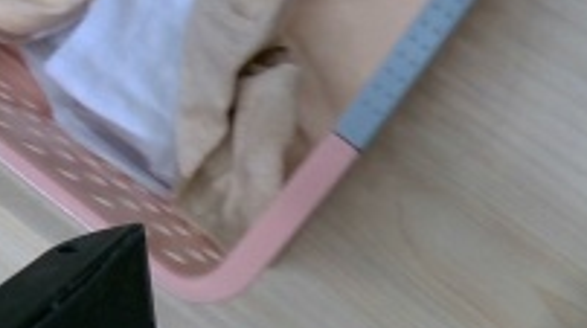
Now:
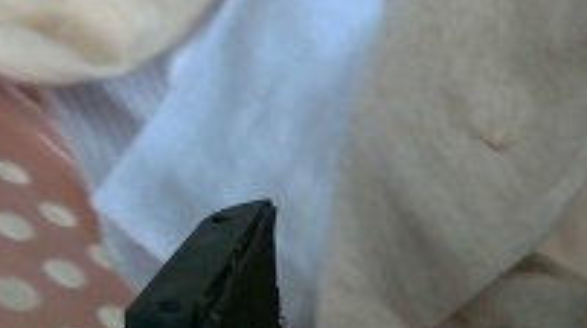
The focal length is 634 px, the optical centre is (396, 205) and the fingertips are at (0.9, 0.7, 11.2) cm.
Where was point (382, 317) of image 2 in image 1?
[206, 123]
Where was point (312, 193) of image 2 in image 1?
[173, 79]
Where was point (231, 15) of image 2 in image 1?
out of view
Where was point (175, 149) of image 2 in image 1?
[90, 42]
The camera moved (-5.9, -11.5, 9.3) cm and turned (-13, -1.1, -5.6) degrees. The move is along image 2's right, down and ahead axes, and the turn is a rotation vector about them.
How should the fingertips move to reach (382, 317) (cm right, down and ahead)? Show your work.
Match in image 1: (206, 123)
Lens distortion: small
Without the rotation = (206, 123) rotated by (13, 1.1, 5.6) degrees = (225, -48)
Disparity in y = -48 - 317 = -365 px
Pixels from centre = -48 - 205 = -253 px
Depth = (focal length * move down - pixels from centre * move ahead) / disparity = (634 * (-11.5) - (-253) * 9.3) / (-365) = (-7291 - (-2352.9)) / (-365) = -4938.1 / (-365) = 13.5 cm
Right of the camera = (x - centre x) * depth / focal length = (382 - 396) * 13.5 / 634 = -0.3 cm
Down from the camera = (y - centre y) * depth / focal length = (317 - 205) * 13.5 / 634 = 2.4 cm
Offset = (right, down, depth) - fingertips = (-0.3, 2.4, 13.5) - (0.9, 0.7, 11.2) = (-1.2, 1.7, 2.3) cm
Between the fingers? no
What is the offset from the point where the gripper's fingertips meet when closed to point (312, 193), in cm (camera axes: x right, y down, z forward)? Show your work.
Match in image 1: (173, 79)
Lens distortion: small
Without the rotation = (173, 79) rotated by (13, 1.1, 5.6) degrees = (191, -102)
Disparity in y = -102 - 193 = -295 px
Pixels from centre = -102 - 205 = -307 px
Depth = (focal length * move down - pixels from centre * move ahead) / disparity = (634 * (-11.5) - (-307) * 9.3) / (-295) = (-7291 - (-2855.1)) / (-295) = -4435.9 / (-295) = 15.0 cm
Right of the camera = (x - centre x) * depth / focal length = (312 - 396) * 15.0 / 634 = -2.0 cm
Down from the camera = (y - centre y) * depth / focal length = (193 - 205) * 15.0 / 634 = -0.3 cm
Offset = (right, down, depth) - fingertips = (-2.0, -0.3, 15.0) - (0.9, 0.7, 11.2) = (-2.9, -1.0, 3.8) cm
Between the fingers? no
